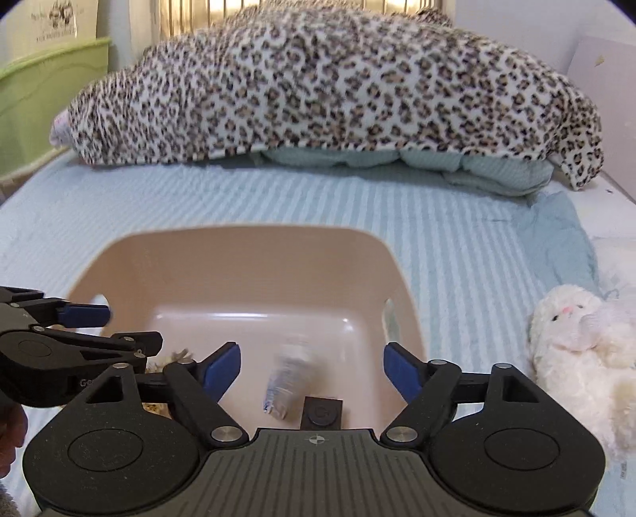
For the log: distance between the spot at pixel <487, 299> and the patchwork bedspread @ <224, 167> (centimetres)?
not visible
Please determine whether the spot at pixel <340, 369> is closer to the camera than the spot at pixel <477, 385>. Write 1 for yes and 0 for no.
0
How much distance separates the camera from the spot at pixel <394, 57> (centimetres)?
41.3 cm
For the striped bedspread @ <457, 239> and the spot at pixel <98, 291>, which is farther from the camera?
the striped bedspread @ <457, 239>
